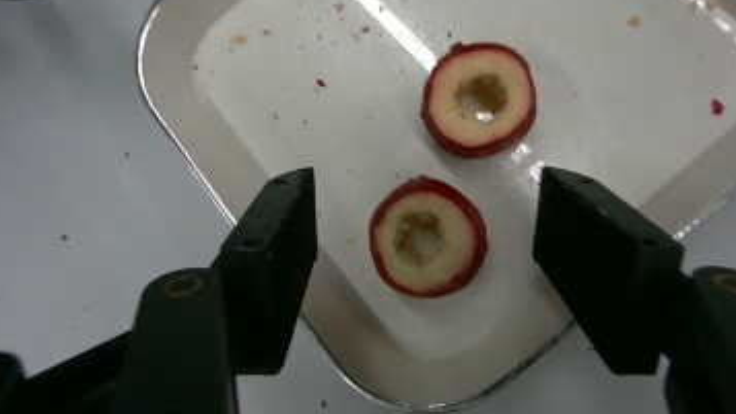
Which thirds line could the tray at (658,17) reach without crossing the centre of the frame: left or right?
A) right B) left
A) right
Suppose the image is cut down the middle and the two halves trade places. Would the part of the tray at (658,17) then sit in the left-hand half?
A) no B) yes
B) yes
